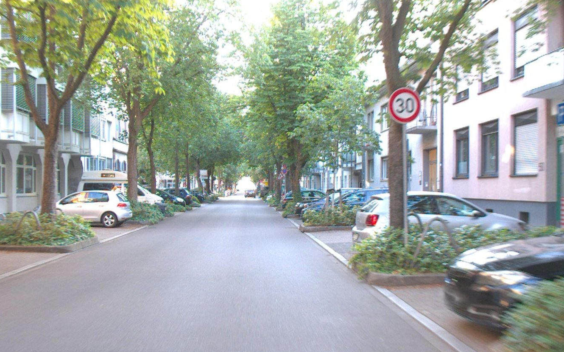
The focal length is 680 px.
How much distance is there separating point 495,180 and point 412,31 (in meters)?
11.2

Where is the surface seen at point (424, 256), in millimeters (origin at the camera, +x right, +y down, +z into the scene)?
(2536, 1381, 12276)

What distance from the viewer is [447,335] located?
7404 mm

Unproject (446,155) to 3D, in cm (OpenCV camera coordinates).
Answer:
(722, -87, 3034)

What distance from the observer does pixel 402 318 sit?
8370mm

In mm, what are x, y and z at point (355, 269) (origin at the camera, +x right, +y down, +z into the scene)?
(1460, 1750, 13527)

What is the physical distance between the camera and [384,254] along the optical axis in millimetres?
12398

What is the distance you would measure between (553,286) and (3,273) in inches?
416

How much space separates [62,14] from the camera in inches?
517

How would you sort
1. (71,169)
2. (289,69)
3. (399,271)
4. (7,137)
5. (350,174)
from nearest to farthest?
1. (399,271)
2. (7,137)
3. (289,69)
4. (71,169)
5. (350,174)

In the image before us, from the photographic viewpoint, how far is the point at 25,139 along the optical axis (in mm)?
30112

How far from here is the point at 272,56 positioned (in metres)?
37.2

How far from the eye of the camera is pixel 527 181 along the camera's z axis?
21720 mm

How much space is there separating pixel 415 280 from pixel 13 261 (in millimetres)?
8898

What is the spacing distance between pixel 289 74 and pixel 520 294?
32871mm

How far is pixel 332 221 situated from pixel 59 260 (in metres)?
12.1

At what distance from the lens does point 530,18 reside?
14.4 meters

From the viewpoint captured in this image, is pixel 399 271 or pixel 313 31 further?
pixel 313 31

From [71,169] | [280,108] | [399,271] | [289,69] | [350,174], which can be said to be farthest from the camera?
[350,174]

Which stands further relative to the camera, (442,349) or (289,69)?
(289,69)

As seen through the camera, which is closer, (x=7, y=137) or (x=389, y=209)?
(x=389, y=209)

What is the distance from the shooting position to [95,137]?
4431cm

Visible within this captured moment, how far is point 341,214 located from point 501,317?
61.4 ft
